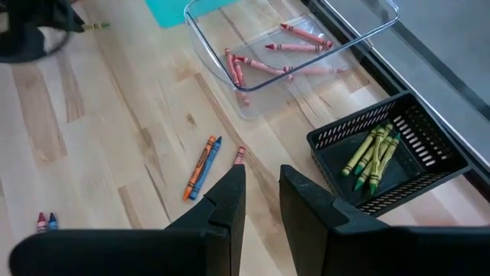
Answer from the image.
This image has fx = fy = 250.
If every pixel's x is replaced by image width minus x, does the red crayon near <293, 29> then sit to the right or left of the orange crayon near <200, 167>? left
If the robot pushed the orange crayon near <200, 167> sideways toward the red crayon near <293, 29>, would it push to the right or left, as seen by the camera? right
